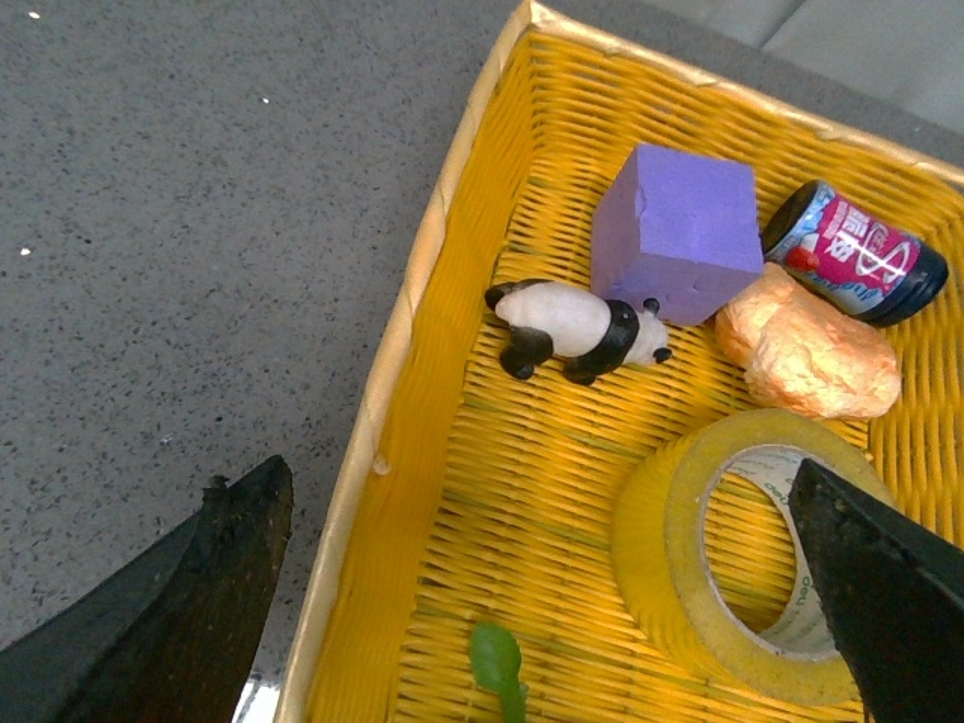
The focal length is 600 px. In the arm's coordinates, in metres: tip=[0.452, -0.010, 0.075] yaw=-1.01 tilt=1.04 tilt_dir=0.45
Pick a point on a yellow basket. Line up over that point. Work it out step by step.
Yellow basket: at (479, 482)
Where the gripper would land: (420, 606)
Gap right in the picture ≈ 0.022 m
Gap up in the picture ≈ 0.052 m
Picture right, in the arm's axes = (cos(yaw), sin(yaw)) = (cos(-1.01), sin(-1.01)) = (0.532, -0.847)
Picture up, in the arm's axes = (-sin(yaw), cos(yaw)) = (0.847, 0.532)
Move = gap right * picture right + gap up * picture up = 0.022 * (0.532, -0.847) + 0.052 * (0.847, 0.532) = (0.056, 0.009) m
New position = tip + move = (0.452, -0.010) + (0.056, 0.009) = (0.508, -0.001) m
Length of the move = sqrt(0.056^2 + 0.009^2) = 0.057 m
Lined up before moving (within 0.02 m)? 0.057 >= 0.02, so no
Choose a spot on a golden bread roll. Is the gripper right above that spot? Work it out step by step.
Golden bread roll: at (815, 362)
Where the gripper would land: (420, 606)
Gap right in the picture ≈ 0.163 m
Gap up in the picture ≈ 0.102 m
Picture right, in the arm's axes = (cos(yaw), sin(yaw)) = (cos(-1.01), sin(-1.01)) = (0.532, -0.847)
Picture up, in the arm's axes = (-sin(yaw), cos(yaw)) = (0.847, 0.532)
Move = gap right * picture right + gap up * picture up = 0.163 * (0.532, -0.847) + 0.102 * (0.847, 0.532) = (0.173, -0.084) m
New position = tip + move = (0.452, -0.010) + (0.173, -0.084) = (0.625, -0.094) m
Length of the move = sqrt(0.173^2 + (-0.084)^2) = 0.192 m
Lined up (within 0.02 m)? 0.192 >= 0.02, so no
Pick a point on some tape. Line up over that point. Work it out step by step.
Tape: at (761, 658)
Where the gripper would land: (420, 606)
Gap right in the picture ≈ 0.119 m
Gap up in the picture ≈ -0.018 m
Picture right, in the arm's axes = (cos(yaw), sin(yaw)) = (cos(-1.01), sin(-1.01)) = (0.532, -0.847)
Picture up, in the arm's axes = (-sin(yaw), cos(yaw)) = (0.847, 0.532)
Move = gap right * picture right + gap up * picture up = 0.119 * (0.532, -0.847) + (-0.018) * (0.847, 0.532) = (0.048, -0.110) m
New position = tip + move = (0.452, -0.010) + (0.048, -0.110) = (0.500, -0.120) m
Length of the move = sqrt(0.048^2 + (-0.110)^2) = 0.120 m
Lined up before moving (within 0.02 m)? 0.120 >= 0.02, so no
